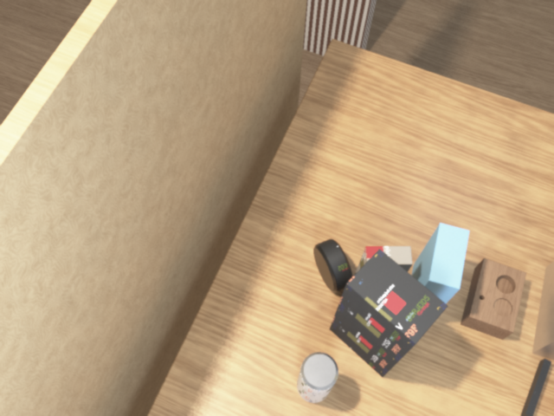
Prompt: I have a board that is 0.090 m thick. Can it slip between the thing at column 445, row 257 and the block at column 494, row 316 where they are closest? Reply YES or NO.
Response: NO

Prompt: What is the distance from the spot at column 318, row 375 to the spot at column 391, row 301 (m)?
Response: 0.160 m

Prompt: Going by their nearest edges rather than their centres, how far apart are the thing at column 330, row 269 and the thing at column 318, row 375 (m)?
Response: 0.122 m

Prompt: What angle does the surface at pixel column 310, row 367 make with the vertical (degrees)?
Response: 90°

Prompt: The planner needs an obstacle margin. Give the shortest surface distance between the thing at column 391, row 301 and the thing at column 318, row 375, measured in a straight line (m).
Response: 0.059 m

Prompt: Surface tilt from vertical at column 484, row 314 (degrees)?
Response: 90°

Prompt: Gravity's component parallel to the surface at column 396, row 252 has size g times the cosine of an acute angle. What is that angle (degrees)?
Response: 90°

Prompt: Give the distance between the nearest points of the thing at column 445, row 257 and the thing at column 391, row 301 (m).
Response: 0.037 m

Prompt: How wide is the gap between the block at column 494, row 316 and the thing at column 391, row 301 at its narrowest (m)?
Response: 0.098 m

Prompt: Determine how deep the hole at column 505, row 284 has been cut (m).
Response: 0.015 m

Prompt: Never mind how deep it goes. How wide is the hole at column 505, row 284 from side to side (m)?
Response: 0.032 m

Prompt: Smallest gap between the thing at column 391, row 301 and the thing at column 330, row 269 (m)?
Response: 0.018 m

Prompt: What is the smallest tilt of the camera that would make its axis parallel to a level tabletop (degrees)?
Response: 65°

